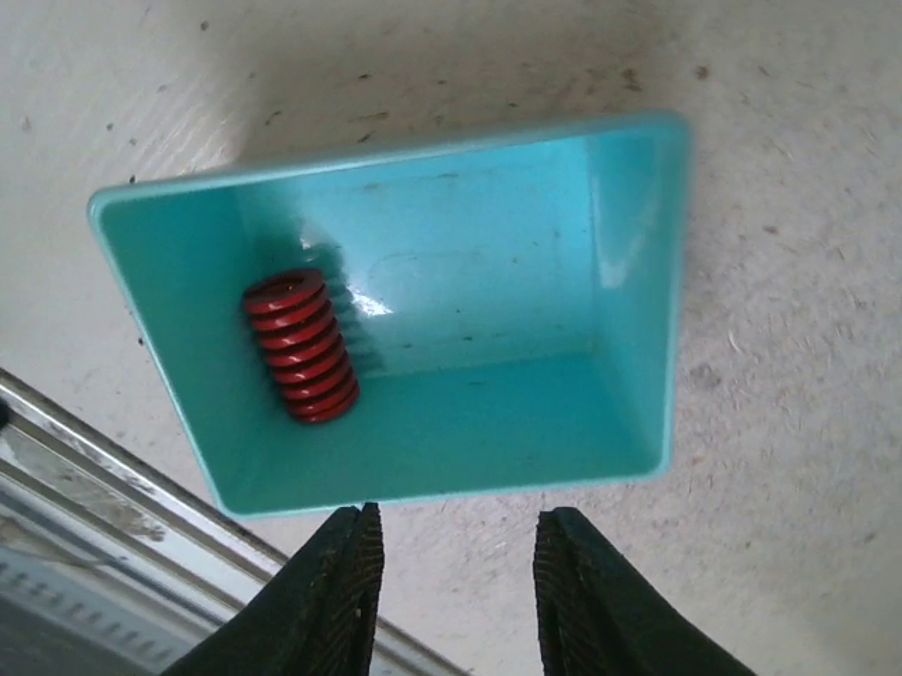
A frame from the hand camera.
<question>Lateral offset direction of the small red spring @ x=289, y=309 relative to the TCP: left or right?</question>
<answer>left</answer>
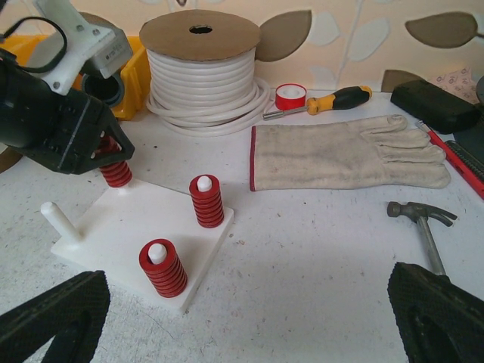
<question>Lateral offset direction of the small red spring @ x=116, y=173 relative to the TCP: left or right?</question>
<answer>left</answer>
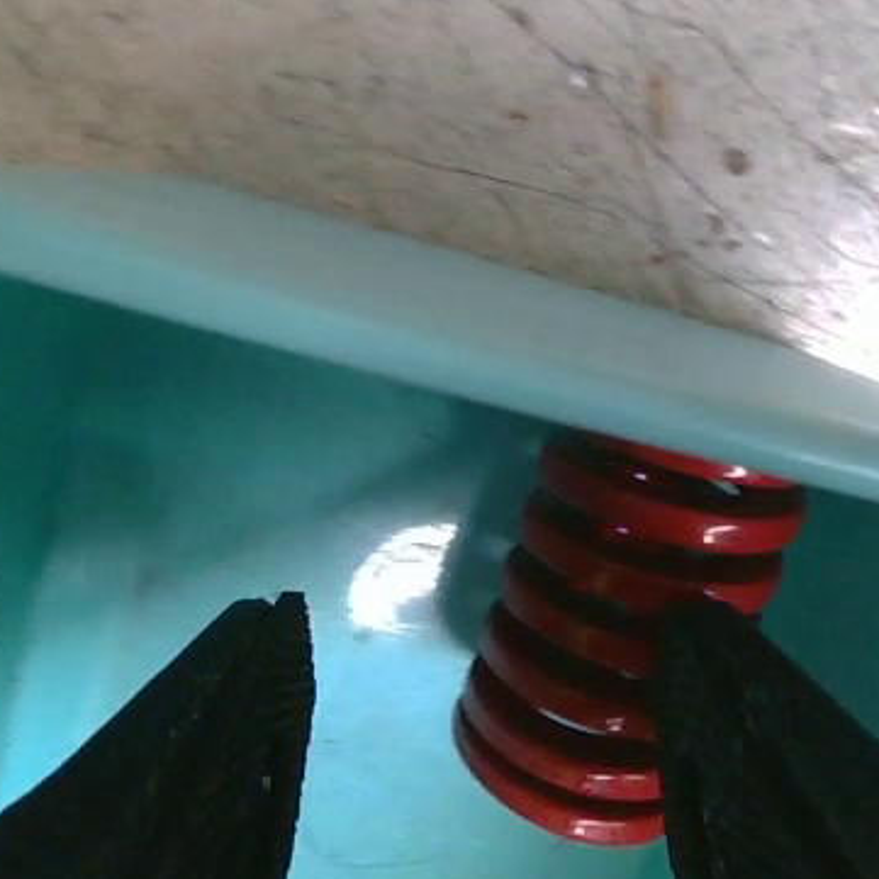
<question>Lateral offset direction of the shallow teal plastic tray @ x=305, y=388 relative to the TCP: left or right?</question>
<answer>left</answer>
